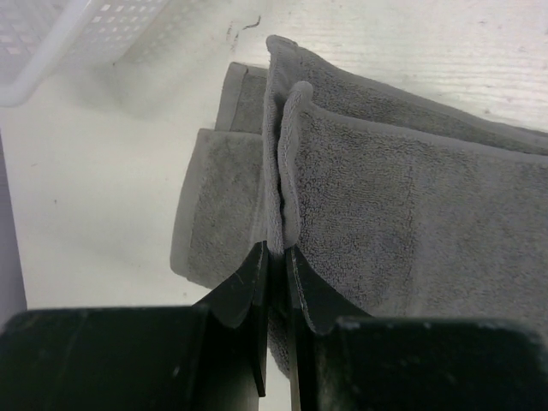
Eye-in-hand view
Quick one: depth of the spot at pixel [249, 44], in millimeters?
Depth: 256 mm.
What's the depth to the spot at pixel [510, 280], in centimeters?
Around 20.3 cm.
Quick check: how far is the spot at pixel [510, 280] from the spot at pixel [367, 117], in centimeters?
~13.2 cm
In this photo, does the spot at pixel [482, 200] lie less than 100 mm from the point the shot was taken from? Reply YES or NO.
NO
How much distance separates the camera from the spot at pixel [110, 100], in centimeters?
I'd say 31.8 cm.
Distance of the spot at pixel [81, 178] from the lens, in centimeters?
About 36.1 cm from the camera.
